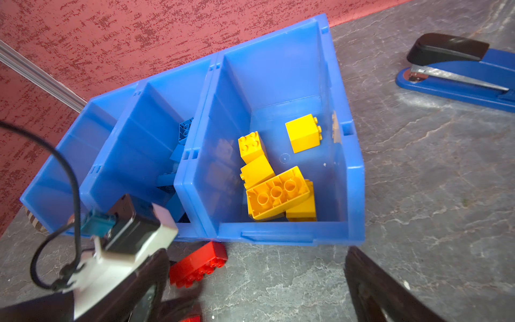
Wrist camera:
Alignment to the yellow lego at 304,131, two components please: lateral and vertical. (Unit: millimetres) Lining the jaws up with the yellow lego at 304,131 requires a translation of 67 millimeters right and 8 millimeters up.
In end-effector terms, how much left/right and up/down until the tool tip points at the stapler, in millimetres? Lining the jaws up with the stapler requires a translation of 241 millimeters right and 78 millimeters up.
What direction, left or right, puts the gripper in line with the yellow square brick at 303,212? From the hand's current position, the yellow square brick at 303,212 is to the right.
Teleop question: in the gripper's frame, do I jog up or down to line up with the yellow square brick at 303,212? In the end effector's frame, pointing straight at the yellow square brick at 303,212 requires the gripper to move down.
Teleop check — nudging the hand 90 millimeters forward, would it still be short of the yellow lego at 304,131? Yes
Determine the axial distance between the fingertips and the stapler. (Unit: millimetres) The approach-axis offset between the TCP and the stapler is 165 millimeters.
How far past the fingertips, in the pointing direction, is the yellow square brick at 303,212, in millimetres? In the gripper's forward direction, the gap from the tips to the yellow square brick at 303,212 measures 87 millimeters.
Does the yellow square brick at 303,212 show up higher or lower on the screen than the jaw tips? In the image, the yellow square brick at 303,212 appears higher than the jaw tips.
